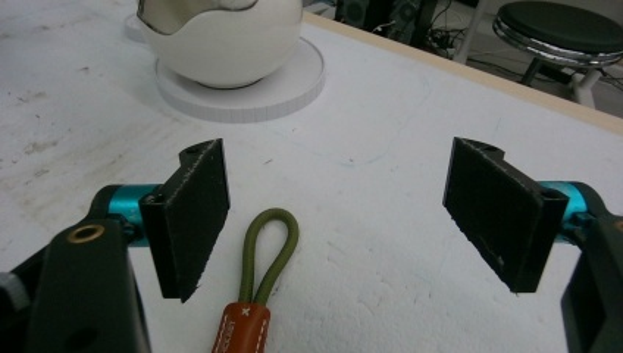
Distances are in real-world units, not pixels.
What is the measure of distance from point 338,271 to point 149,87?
9.82 inches

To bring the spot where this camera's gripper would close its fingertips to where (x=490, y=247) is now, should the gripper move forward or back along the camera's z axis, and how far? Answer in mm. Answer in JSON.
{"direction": "back", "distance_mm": 21}

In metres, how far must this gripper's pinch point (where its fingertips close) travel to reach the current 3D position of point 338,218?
0.101

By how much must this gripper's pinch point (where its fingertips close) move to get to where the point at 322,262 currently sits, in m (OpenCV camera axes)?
(-0.002, 0.042, 0.076)

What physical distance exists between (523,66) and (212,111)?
1.943m

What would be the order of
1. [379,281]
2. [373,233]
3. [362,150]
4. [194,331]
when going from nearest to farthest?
[194,331] < [379,281] < [373,233] < [362,150]

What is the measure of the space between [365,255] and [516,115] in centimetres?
22.9

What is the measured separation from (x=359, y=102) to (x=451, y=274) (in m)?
0.178

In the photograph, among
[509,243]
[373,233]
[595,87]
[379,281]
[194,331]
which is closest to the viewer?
[509,243]

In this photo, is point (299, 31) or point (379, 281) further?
point (299, 31)

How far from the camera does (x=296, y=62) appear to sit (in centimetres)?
32.3

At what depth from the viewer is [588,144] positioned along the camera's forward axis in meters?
0.283

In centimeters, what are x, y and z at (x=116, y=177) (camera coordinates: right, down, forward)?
(-13.7, 0.0, 22.5)

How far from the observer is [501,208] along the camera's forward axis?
0.087 m

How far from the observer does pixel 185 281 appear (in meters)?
0.082

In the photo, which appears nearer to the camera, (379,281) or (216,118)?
(379,281)

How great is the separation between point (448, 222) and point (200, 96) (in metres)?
0.222

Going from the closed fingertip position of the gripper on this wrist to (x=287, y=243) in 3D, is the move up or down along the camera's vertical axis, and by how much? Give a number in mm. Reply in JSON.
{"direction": "down", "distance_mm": 31}

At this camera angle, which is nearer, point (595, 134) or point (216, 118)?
point (216, 118)

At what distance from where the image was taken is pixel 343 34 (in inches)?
16.93

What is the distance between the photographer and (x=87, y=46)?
350mm

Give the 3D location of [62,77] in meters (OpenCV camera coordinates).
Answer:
(-0.240, -0.097, 0.307)

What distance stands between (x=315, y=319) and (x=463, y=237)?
0.362 ft

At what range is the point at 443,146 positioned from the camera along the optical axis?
10.52 inches

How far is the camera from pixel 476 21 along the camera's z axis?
149.7cm

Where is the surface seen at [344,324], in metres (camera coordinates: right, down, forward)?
(0.018, 0.076, 0.165)

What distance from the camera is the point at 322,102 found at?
301 mm
